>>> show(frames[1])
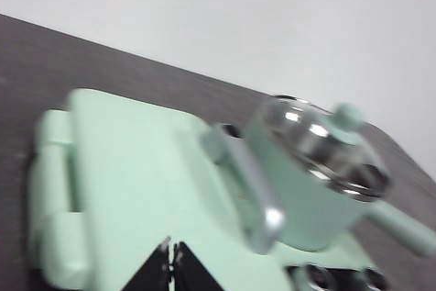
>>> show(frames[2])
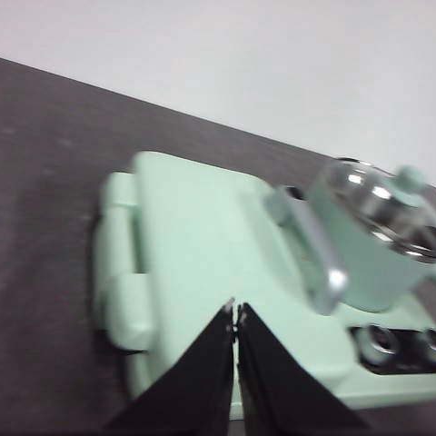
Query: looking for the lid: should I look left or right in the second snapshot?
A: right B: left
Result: A: right
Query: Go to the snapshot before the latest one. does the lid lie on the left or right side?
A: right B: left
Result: A: right
